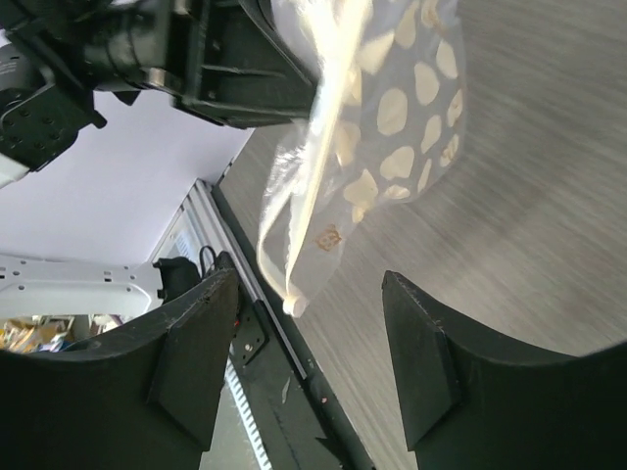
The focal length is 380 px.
Q: what depth is pixel [16, 252] at
A: 72.8 cm
Q: From pixel [535, 104], how far is pixel [453, 400]?
A: 39.2 cm
Q: Calculate the distance from pixel [304, 190] to pixel [16, 252].
A: 77.7 cm
Q: I want the one farther from the camera, pixel [535, 104] or pixel [304, 190].
A: pixel [535, 104]
Q: Pixel [453, 400] — depth?
A: 7.4 cm
